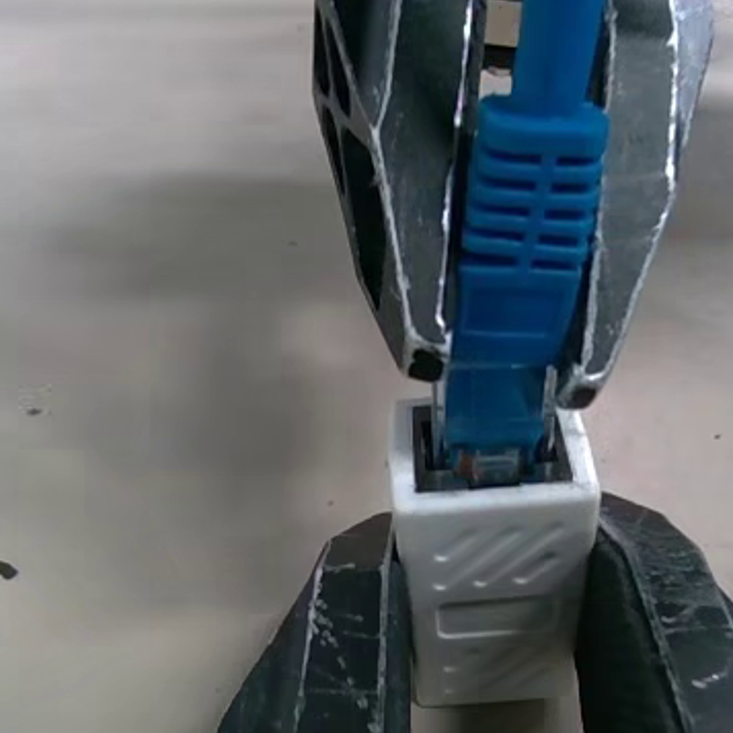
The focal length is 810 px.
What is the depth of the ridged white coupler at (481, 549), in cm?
8.4
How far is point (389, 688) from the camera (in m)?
0.066
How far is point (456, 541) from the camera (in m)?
0.081
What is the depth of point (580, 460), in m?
0.081
